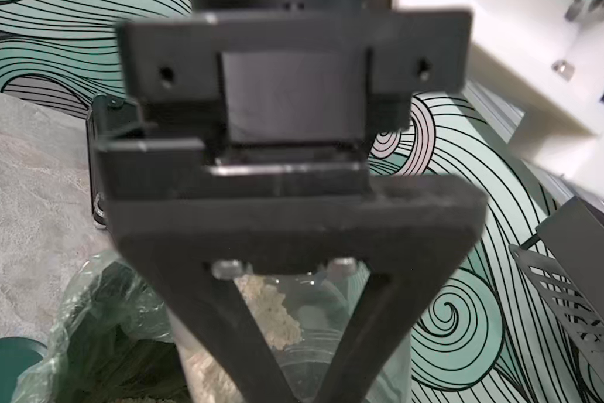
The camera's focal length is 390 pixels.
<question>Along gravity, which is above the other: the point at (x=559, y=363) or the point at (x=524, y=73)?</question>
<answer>The point at (x=524, y=73)</answer>
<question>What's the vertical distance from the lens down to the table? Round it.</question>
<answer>About 41 cm</answer>
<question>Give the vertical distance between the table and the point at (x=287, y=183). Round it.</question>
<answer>About 38 cm</answer>
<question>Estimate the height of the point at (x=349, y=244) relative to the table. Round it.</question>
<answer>About 38 cm</answer>
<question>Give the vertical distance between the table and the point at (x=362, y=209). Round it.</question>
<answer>About 38 cm</answer>
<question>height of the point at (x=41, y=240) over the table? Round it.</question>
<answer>About 0 cm</answer>
